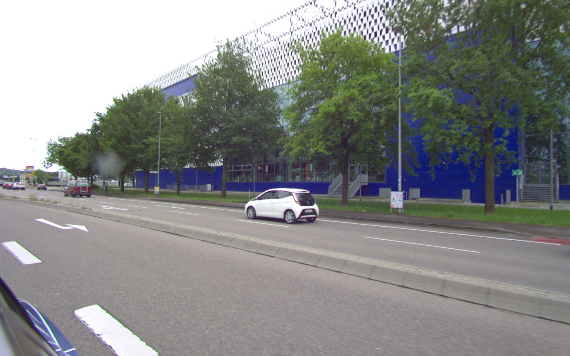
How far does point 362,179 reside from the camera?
35562mm

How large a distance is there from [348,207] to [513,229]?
870cm

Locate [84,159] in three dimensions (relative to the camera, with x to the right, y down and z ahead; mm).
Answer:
(-38596, -3357, 58259)

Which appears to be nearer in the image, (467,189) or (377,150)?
(377,150)

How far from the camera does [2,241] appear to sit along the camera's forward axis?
745 centimetres

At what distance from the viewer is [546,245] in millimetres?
8144

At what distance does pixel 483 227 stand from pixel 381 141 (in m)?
11.9

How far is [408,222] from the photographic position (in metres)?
13.6

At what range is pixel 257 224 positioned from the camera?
11533 mm

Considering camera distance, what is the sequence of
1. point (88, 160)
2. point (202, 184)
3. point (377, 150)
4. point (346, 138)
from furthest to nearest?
point (202, 184) > point (88, 160) > point (377, 150) > point (346, 138)

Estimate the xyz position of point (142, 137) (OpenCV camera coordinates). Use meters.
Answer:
(-19.42, -5.39, 41.57)

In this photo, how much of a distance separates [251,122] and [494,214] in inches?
821

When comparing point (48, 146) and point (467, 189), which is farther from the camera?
point (48, 146)

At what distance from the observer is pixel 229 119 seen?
29.0 meters

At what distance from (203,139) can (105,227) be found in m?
21.8

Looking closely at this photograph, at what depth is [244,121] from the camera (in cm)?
2899

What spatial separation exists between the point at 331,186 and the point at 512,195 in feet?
56.9

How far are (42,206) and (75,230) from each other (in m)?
11.7

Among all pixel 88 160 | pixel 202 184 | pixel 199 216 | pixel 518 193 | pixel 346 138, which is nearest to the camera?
pixel 199 216

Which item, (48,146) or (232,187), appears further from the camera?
(48,146)

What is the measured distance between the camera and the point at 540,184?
29.9 meters

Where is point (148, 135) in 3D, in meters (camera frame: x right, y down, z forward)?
(-18.82, -5.73, 42.17)

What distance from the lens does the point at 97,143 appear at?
1962 inches
